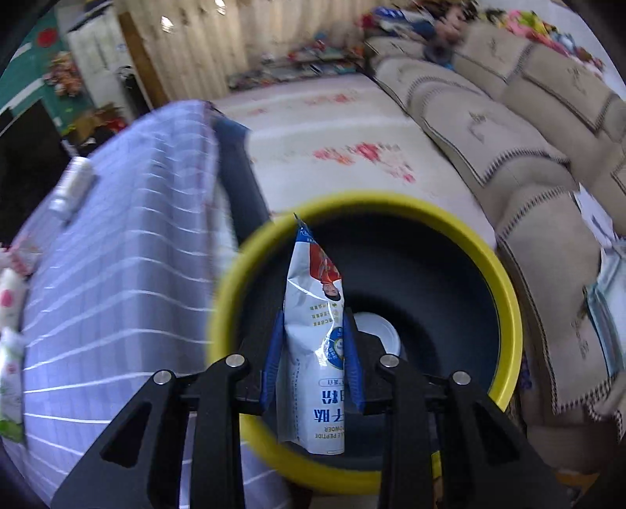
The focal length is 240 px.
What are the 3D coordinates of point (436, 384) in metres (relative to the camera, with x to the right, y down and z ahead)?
(0.045, 0.046, 0.069)

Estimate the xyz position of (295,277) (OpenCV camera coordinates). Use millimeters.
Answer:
(-8, 10, 120)

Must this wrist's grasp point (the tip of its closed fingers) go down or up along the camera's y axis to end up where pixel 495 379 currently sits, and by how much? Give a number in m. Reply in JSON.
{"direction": "down", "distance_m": 0.051}

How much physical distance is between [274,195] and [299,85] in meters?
1.372

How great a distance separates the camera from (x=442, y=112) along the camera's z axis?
800 millimetres

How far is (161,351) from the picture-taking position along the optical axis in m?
0.116

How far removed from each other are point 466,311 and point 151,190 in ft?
1.010

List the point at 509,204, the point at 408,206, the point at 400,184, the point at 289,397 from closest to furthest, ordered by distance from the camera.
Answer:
the point at 289,397
the point at 408,206
the point at 509,204
the point at 400,184

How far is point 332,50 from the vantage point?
1.637m

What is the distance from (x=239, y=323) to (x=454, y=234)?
18.6 cm

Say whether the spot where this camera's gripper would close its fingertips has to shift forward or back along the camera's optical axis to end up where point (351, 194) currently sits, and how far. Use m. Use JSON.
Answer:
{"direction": "forward", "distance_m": 0.073}

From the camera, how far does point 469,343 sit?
16.6 cm

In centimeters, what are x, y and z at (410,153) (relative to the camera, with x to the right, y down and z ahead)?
(45.2, -46.9, 95.8)

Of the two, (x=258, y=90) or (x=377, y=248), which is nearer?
(x=377, y=248)

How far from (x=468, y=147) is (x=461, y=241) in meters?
0.801

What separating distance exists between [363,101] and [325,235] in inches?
59.71

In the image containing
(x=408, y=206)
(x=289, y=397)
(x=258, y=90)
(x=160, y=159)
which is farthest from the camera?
(x=258, y=90)

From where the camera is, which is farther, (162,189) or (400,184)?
(400,184)

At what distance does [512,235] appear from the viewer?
0.535 metres

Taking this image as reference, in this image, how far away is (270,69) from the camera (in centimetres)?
173.1

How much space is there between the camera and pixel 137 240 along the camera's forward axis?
0.149 metres

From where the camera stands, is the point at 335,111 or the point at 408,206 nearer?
the point at 408,206

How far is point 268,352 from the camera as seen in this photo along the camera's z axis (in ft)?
0.276

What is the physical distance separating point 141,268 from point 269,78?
2.300 m

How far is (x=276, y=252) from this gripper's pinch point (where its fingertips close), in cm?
8.2

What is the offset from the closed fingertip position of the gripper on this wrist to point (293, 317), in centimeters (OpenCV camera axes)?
(-0.9, -0.8, -1.8)

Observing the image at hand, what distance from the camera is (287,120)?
4.109 feet
